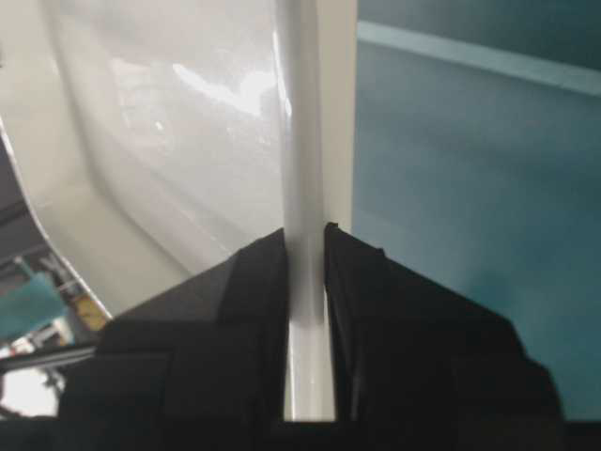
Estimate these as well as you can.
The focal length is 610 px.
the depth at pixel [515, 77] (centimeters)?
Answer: 31.1 cm
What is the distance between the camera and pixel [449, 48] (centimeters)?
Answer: 33.4 cm
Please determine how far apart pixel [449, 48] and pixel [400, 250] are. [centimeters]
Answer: 18.3 cm
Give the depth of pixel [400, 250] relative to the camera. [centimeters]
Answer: 47.6 cm
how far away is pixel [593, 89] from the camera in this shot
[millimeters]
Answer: 282 mm
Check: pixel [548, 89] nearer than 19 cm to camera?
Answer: No
